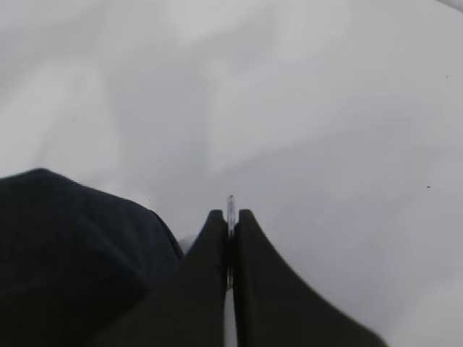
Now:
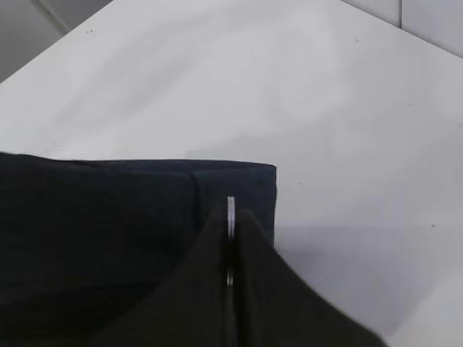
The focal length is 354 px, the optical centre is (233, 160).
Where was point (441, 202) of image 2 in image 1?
[435, 162]
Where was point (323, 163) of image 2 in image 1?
[301, 124]
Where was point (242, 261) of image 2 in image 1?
on the gripper
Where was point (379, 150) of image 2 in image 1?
[364, 107]
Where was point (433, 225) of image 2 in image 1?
[427, 187]
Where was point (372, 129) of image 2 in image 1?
[355, 84]
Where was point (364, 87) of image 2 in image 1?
[344, 38]
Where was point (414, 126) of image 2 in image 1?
[401, 79]
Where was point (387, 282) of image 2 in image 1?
[379, 252]
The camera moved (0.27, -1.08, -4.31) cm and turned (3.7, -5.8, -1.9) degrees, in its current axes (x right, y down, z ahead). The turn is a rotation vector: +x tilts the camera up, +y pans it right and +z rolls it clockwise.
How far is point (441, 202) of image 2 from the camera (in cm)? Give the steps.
Match in image 1: (435, 162)
Lens distortion: small
Corrected for the turn = (435, 162) rotated by (-3.7, 5.8, 1.9) degrees = (486, 194)
Parallax in x = 486 - 441 = 45 px
Pixels from centre = 486 - 233 = 253 px
Depth = (focal length * move right - pixels from centre * move ahead) / parallax = (354 * 0.27 - 253 * (-4.31)) / 45 = (95.58 - (-1090.43)) / 45 = 1186.01 / 45 = 26.4 cm
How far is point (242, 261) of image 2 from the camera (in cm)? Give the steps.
Match in image 1: it moves with the camera, so can't triangulate
Depth by eye ≈ 8.7 cm
